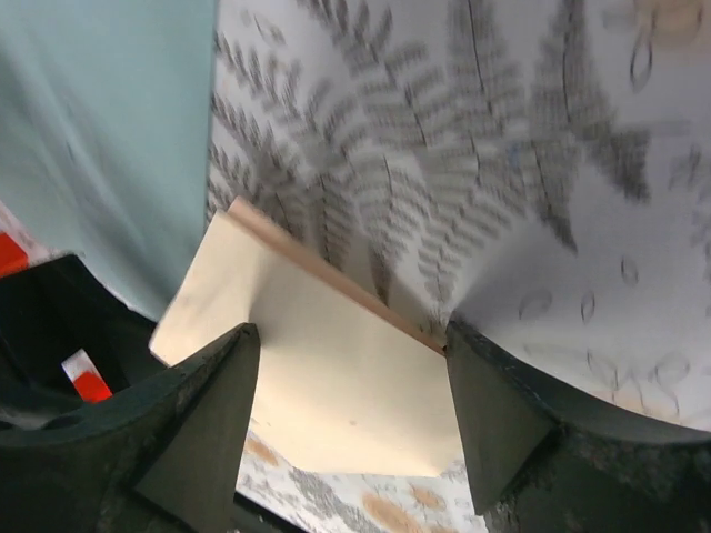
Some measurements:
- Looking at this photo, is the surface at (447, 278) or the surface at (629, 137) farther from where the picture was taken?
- the surface at (447, 278)
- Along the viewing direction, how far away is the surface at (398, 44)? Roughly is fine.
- 11 cm
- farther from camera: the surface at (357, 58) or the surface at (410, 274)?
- the surface at (410, 274)
